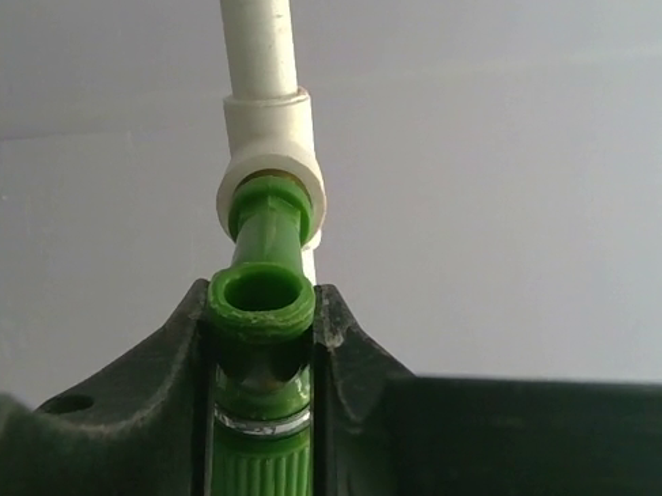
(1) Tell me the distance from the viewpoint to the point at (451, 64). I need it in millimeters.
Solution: 665 millimeters
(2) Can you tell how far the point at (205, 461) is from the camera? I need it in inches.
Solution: 4.4 inches
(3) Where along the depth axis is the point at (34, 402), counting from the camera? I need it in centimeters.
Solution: 62.2 centimeters
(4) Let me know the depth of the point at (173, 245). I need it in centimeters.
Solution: 63.7 centimeters
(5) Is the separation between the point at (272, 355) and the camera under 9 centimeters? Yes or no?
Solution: no
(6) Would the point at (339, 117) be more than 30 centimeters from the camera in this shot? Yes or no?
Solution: yes
